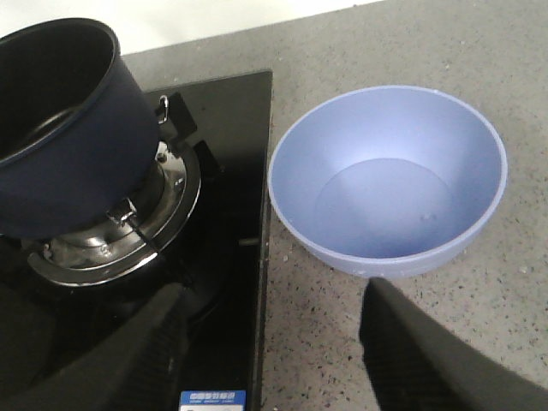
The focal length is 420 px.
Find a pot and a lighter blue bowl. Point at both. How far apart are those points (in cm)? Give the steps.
Pot: at (80, 132), depth ≈ 26.6 cm
Lighter blue bowl: at (387, 177), depth ≈ 33.9 cm
Difference in the image plane ≈ 21.4 cm
Depth difference = 33.9 - 26.6 = 7.3 cm
Total distance = sqrt(difference in the image plane^2 + depth difference^2) = sqrt(21.4^2 + 7.3^2) = 22.6 cm
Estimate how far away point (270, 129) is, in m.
0.422
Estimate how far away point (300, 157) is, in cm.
31.6
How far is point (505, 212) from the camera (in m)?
0.310
